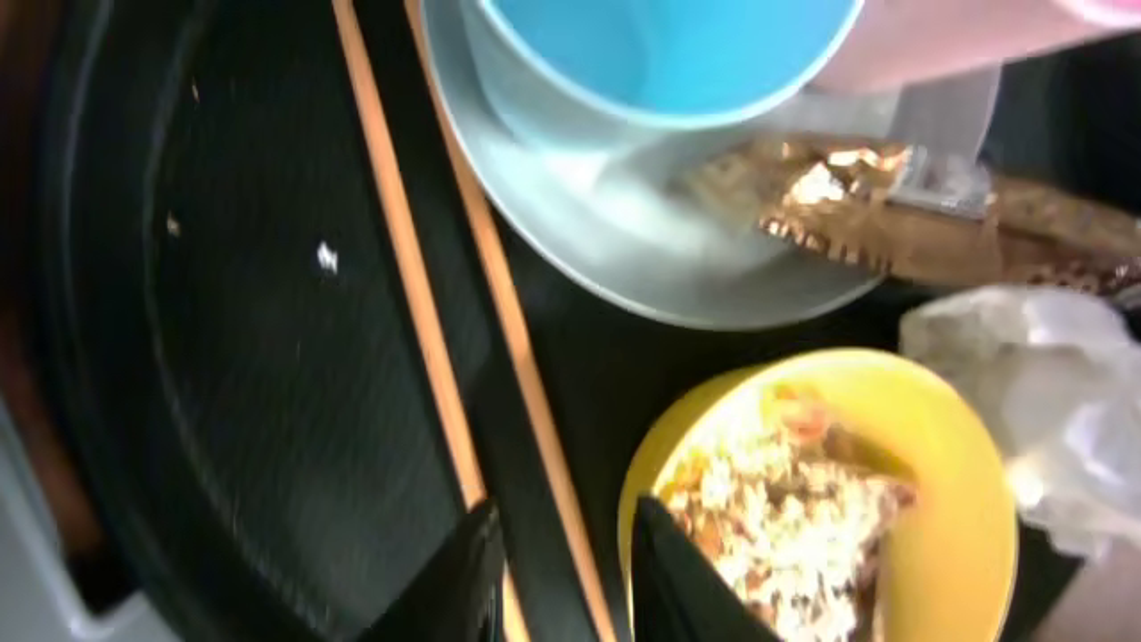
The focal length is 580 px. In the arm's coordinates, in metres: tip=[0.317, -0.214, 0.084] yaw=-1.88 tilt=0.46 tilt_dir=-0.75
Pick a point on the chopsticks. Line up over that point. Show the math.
Chopsticks: pixel (402, 268)
Spot straight below the gripper: (508, 417)
Offset right in the image ≈ -0.033 m
Offset up in the image ≈ 0.046 m
Image right, in the arm's axes = (cos(yaw), sin(yaw)) = (cos(-1.88), sin(-1.88)) = (-0.304, -0.953)
Image up, in the arm's axes = (-sin(yaw), cos(yaw)) = (0.953, -0.304)
Move = offset right × image right + offset up × image up = -0.033 × (-0.304, -0.953) + 0.046 × (0.953, -0.304) = (0.054, 0.017) m
Goal = tip + move = (0.317, -0.214) + (0.054, 0.017) = (0.371, -0.197) m
Distance to move = √(0.054² + 0.017²) = 0.057 m
Lined up before the move (within 0.02 m)? 0.057 ≥ 0.02, so no
